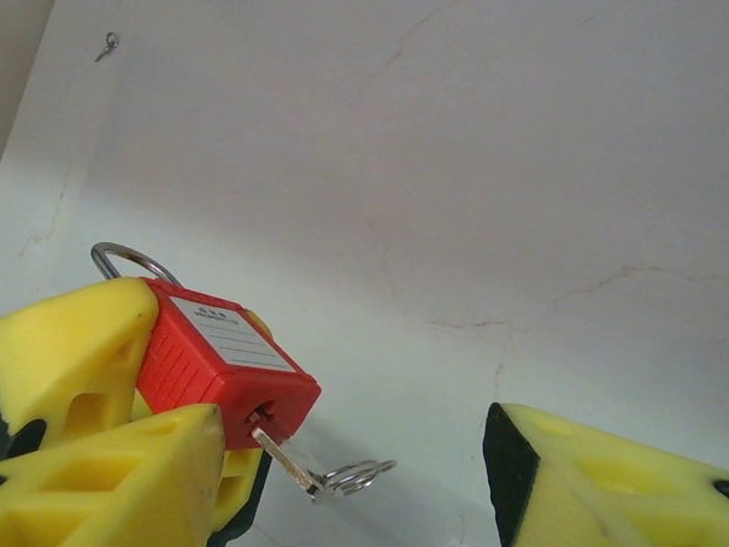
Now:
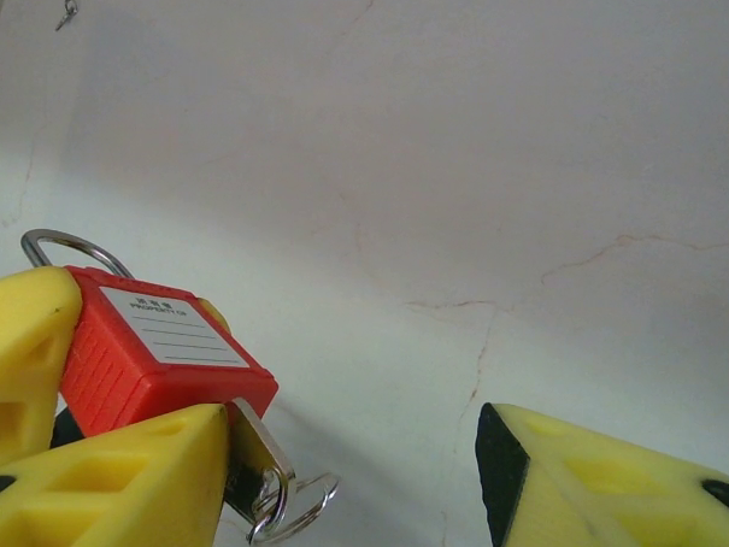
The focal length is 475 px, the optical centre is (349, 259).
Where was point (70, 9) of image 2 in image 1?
[111, 42]
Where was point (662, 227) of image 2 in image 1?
[661, 259]
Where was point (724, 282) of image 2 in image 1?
[716, 309]
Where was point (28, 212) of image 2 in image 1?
[60, 229]
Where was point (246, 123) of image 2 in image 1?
[279, 154]
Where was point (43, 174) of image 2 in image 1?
[77, 193]
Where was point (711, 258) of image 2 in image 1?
[704, 288]
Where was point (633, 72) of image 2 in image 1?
[635, 123]
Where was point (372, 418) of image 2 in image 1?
[396, 428]
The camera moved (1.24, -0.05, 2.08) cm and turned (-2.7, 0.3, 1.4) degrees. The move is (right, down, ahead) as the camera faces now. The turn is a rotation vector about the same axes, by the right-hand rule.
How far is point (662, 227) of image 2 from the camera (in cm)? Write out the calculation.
In image 1: (661, 259)
Lens distortion: small
Without the rotation = (661, 259) rotated by (2.7, -0.3, -1.4) degrees = (658, 229)
Parallax in x = 658 − 662 = -4 px, too small to triangulate
Depth by eye ≈ 15.2 cm
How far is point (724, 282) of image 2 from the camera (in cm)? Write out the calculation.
In image 1: (716, 309)
Lens distortion: small
Without the rotation = (716, 309) rotated by (2.7, -0.3, -1.4) degrees = (712, 277)
Parallax in x = 712 − 724 = -12 px
Pixels from centre = 712 − 349 = 363 px
Depth = (focal length × move right − pixels from centre × move ahead) ÷ parallax = (475 × 1.24 − 363 × 2.08) ÷ (-12) = (589 − 755.04) ÷ (-12) = -166.04 ÷ (-12) = 13.8 cm
